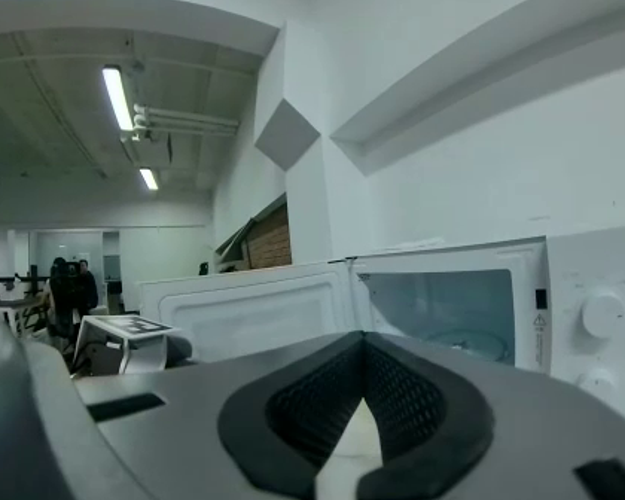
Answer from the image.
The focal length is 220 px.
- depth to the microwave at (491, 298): 40 cm
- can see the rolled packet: false
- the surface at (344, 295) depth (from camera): 42 cm
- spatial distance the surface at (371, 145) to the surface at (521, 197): 60 cm
